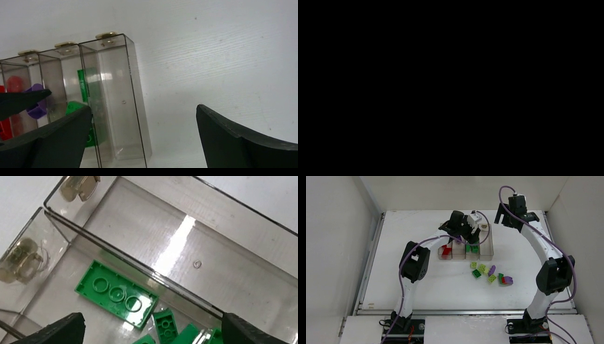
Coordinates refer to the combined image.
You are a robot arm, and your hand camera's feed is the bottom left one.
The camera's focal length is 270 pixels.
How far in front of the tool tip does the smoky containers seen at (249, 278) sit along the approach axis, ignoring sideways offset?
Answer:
Around 7.9 centimetres.
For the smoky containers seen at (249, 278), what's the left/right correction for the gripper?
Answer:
Right by 8.6 centimetres.
